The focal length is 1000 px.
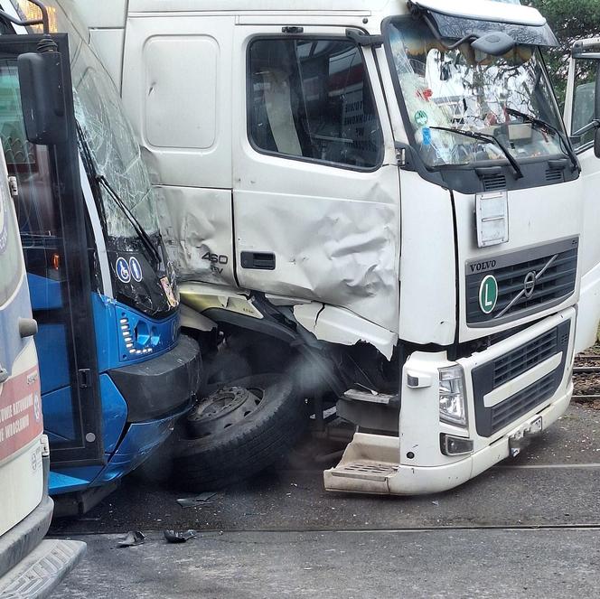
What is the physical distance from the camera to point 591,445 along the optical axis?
678cm

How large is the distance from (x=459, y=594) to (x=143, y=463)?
7.01 feet

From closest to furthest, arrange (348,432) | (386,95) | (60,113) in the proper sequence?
(60,113) < (386,95) < (348,432)

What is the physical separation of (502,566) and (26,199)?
288 centimetres

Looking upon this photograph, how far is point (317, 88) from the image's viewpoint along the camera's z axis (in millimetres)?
5527

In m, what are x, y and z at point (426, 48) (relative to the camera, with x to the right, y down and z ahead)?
(0.68, -1.36, 5.43)

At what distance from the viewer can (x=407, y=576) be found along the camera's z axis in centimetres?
476

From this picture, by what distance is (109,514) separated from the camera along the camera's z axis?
18.9ft

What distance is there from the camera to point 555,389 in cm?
651

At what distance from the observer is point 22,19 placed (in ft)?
15.8

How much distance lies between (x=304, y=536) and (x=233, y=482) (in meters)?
0.76

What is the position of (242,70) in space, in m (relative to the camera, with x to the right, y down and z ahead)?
(-0.32, -1.28, 5.62)

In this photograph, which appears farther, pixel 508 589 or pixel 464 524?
pixel 464 524

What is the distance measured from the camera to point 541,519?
18.0 feet

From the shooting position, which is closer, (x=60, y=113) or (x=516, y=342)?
(x=60, y=113)

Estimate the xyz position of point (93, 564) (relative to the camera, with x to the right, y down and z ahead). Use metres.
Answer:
(-1.03, 1.32, 5.00)

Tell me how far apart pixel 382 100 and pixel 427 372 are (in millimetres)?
1460

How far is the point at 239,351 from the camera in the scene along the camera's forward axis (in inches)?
244

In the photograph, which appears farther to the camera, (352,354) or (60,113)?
(352,354)

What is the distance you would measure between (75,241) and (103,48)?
1.77 meters

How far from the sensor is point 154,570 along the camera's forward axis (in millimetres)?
4906

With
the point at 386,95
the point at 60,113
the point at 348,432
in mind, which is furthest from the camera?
the point at 348,432

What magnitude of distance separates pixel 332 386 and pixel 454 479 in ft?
2.91
